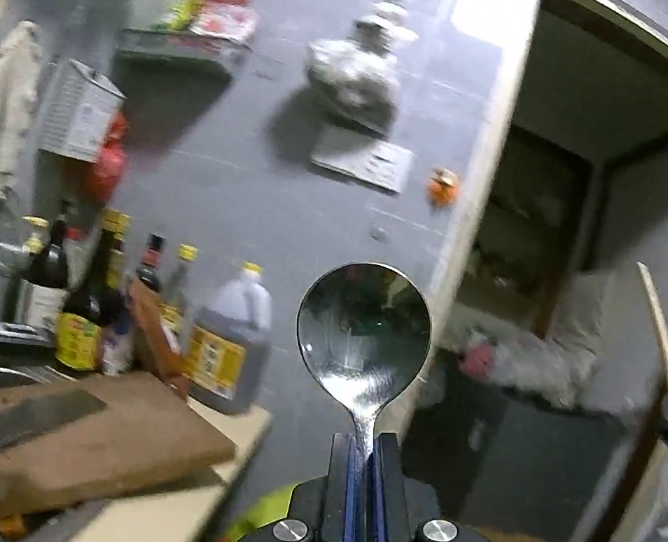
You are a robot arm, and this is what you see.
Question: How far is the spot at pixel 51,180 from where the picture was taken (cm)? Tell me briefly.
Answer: 67.6 centimetres or so.

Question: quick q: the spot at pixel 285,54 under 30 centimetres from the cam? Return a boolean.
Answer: false

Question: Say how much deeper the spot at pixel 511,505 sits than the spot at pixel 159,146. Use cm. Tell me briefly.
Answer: The spot at pixel 511,505 is farther by 28.1 centimetres.

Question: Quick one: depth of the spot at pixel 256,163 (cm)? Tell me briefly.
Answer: 79.3 centimetres.

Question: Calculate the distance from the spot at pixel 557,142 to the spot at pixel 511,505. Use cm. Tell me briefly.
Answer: About 179.1 centimetres apart.

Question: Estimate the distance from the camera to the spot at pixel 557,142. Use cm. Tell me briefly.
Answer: That's 198.5 centimetres.

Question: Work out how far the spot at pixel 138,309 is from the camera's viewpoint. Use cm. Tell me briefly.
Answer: The spot at pixel 138,309 sits about 58.7 centimetres away.

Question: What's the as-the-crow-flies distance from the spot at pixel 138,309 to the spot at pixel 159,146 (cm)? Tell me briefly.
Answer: It's about 38.5 centimetres.

